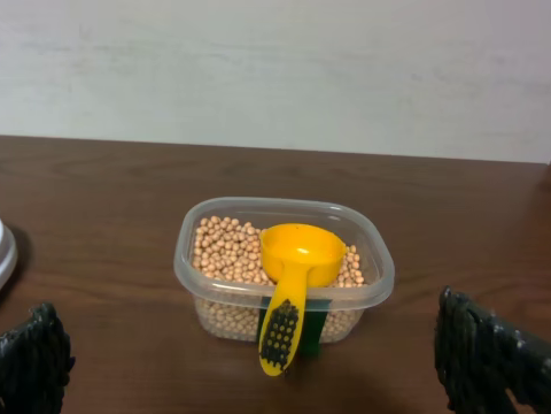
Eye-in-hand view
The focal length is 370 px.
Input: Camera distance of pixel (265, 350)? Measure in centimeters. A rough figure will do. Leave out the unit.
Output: 19
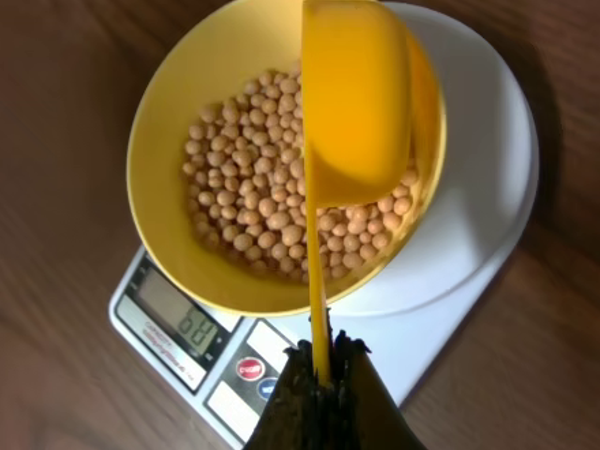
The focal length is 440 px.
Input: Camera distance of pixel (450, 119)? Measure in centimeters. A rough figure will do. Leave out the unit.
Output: 18
